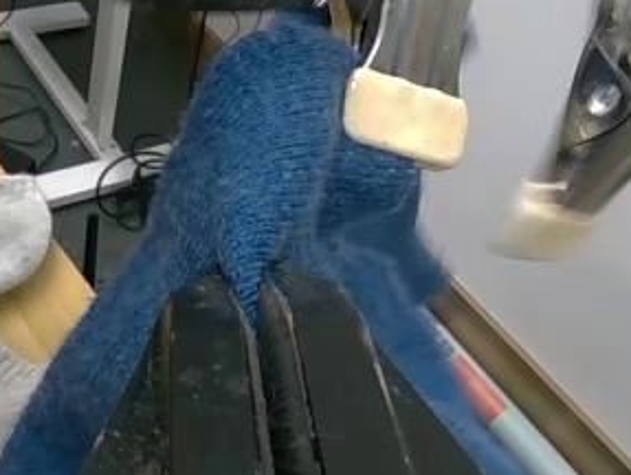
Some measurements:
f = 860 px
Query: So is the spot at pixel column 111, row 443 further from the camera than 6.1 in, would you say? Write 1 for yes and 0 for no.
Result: 0
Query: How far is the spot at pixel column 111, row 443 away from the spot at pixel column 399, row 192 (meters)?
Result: From the spot at pixel column 111, row 443 to the spot at pixel column 399, row 192 it is 0.071 m.
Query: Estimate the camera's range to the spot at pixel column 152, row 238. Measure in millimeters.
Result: From where the picture was taken, the spot at pixel column 152, row 238 is about 115 mm away.
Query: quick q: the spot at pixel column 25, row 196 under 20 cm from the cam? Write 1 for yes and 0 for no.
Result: 0
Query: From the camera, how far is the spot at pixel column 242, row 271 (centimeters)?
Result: In this image, the depth of the spot at pixel column 242, row 271 is roughly 9.4 cm.
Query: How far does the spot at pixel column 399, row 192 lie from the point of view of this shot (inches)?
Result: Seen from the camera, the spot at pixel column 399, row 192 lies at a depth of 5.1 in.
